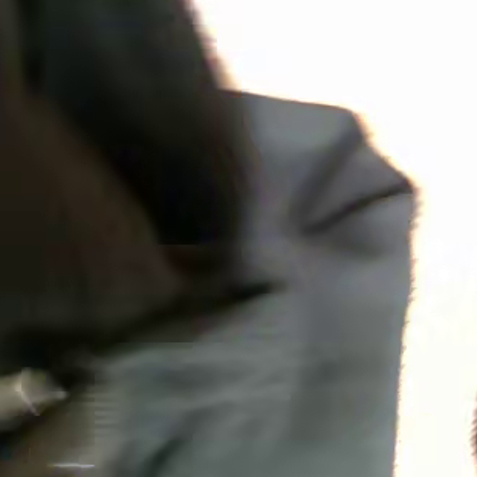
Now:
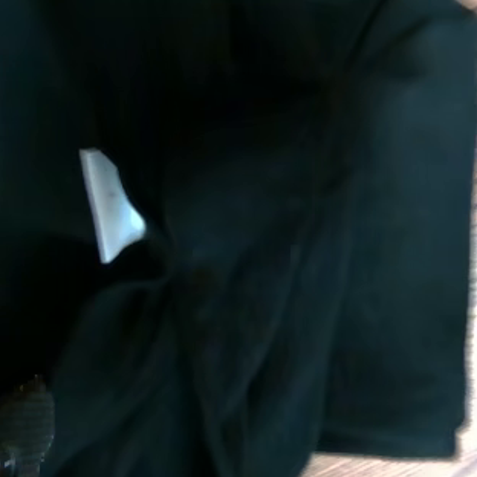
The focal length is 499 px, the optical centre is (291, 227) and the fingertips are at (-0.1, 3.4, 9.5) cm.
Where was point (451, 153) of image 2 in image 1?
[393, 326]
